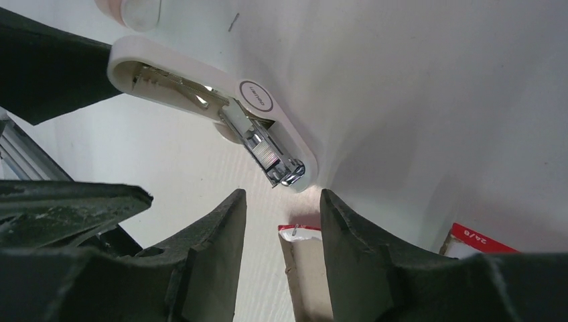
How far is the fingertip position from the white stapler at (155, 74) in centimetres? Round it.
8
